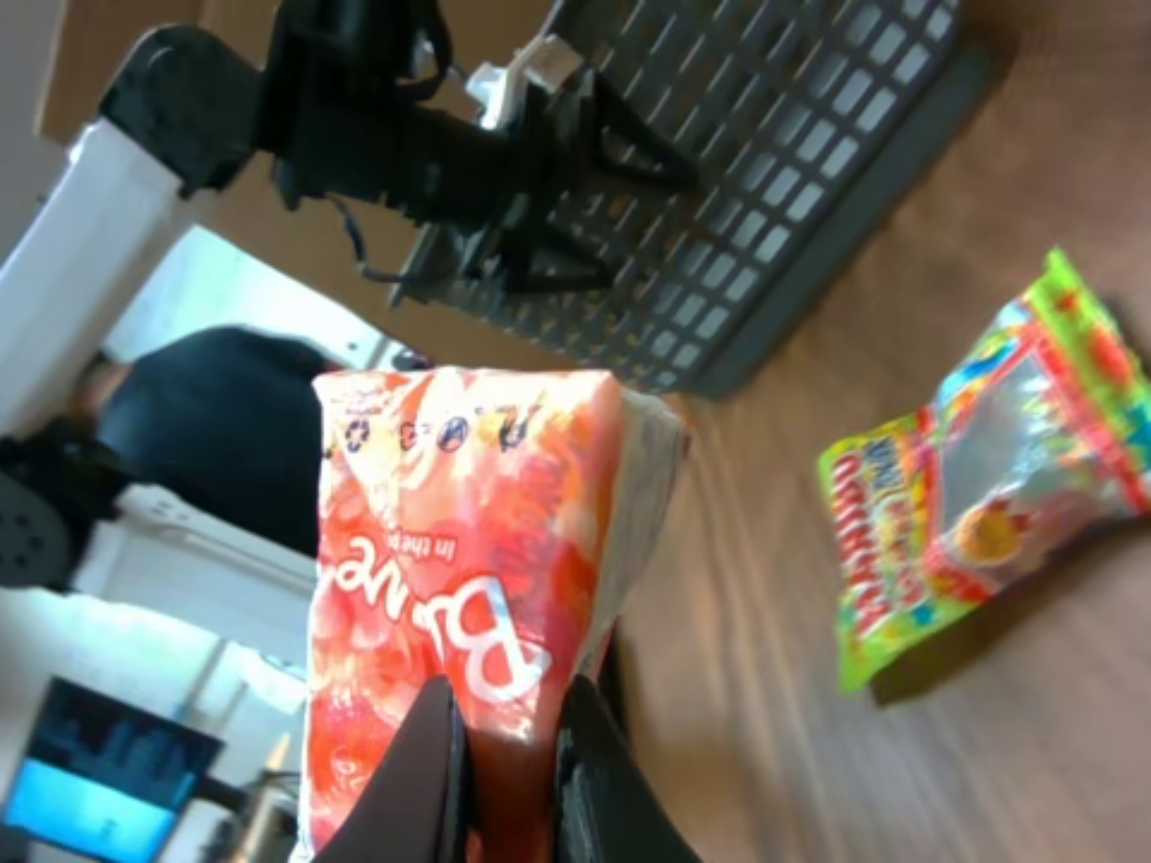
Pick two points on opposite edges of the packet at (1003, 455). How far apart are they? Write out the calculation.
Real span ≈ 14.4 cm
Edges: (843, 561), (1137, 367)
Span in pixels = √((1137 - 843)² + (561 - 367)²) = 352 px
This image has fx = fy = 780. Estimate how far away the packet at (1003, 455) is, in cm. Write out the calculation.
Distance from the camera = focal length · real span / span in pixels = 780 · 14.4 / 352 = 31.9 cm
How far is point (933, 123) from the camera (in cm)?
53.1
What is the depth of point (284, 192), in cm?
40.4
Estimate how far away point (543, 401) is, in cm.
9.8
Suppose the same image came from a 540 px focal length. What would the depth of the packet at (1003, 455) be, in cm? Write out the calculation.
Distance from the camera = focal length · real span / span in pixels = 540 · 14.4 / 352 = 22.1 cm
